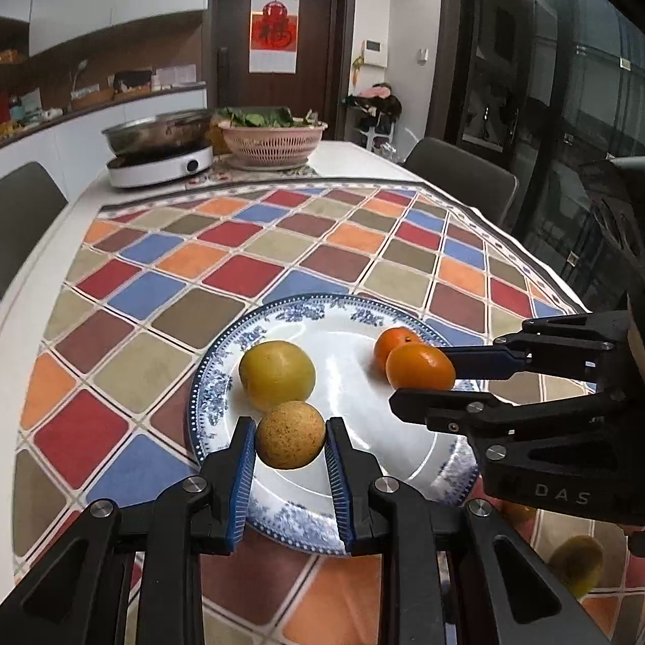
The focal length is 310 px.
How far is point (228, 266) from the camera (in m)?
0.340
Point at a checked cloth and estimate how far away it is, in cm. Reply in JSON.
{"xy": [192, 266], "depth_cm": 34.0}
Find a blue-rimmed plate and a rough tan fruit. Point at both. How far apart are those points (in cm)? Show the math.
Blue-rimmed plate: at (217, 357), depth ≈ 23.2 cm
Rough tan fruit: at (290, 434), depth ≈ 10.2 cm
Offset in the image plane ≈ 5.8 cm
Depth offset = 23.2 - 10.2 = 13.0 cm
Total distance = sqrt(offset in the image plane^2 + depth offset^2) = sqrt(5.8^2 + 13.0^2) = 14.2 cm
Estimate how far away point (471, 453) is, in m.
0.182
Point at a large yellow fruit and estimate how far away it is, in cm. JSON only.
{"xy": [277, 375], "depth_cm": 18.7}
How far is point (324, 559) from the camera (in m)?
0.149
